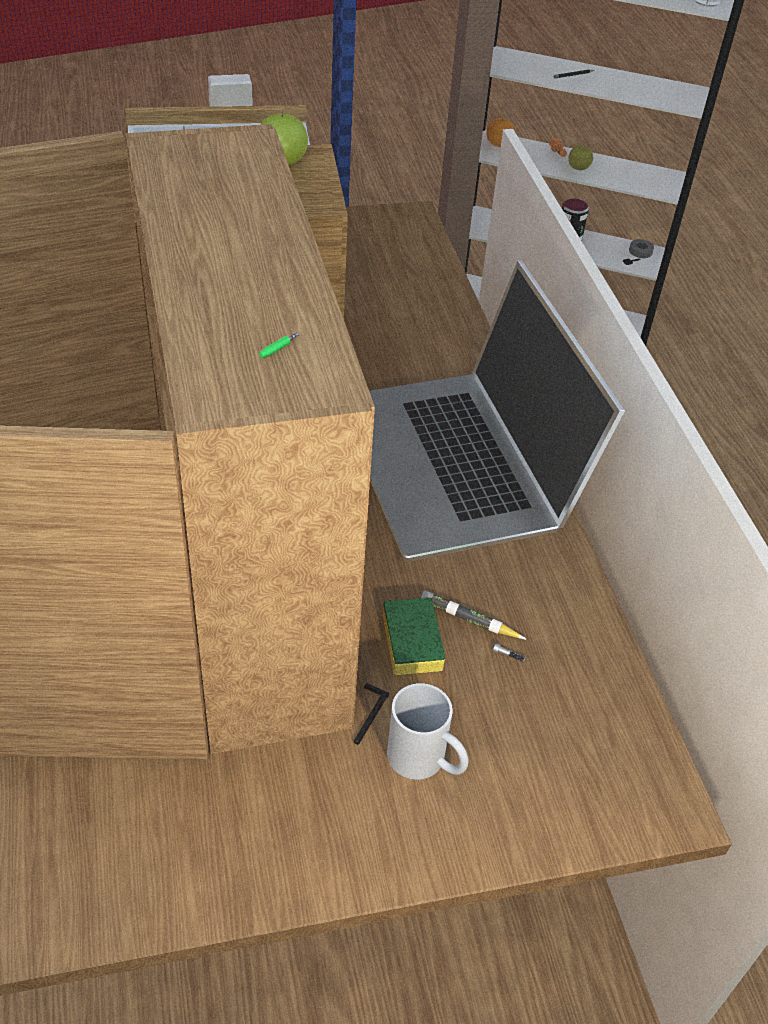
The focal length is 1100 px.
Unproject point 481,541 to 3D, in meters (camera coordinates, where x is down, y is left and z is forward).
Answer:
(0.041, -0.137, 1.551)

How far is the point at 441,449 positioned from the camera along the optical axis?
167.6 centimetres

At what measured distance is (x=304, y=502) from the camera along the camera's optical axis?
1.036 m

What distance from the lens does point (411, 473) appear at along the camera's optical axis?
1.638 m

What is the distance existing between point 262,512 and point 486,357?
818 millimetres

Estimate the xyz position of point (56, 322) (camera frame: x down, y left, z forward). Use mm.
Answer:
(-244, 421, 1420)

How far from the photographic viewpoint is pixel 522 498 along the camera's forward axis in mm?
1613

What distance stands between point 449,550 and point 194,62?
3410 millimetres

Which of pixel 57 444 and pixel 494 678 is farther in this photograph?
pixel 494 678

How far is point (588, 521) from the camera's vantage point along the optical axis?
6.361ft

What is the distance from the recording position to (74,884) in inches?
46.78

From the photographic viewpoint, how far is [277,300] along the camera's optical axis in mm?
1078

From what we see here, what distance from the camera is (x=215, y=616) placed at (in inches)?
44.30

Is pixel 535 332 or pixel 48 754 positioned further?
pixel 535 332

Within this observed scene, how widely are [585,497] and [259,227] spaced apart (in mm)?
954

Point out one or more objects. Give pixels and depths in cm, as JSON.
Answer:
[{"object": "hex key", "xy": [373, 711], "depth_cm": 135.3}, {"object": "sponge", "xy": [413, 636], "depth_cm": 140.6}]

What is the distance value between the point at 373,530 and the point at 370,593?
11.6 centimetres

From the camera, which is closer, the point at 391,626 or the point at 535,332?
the point at 391,626
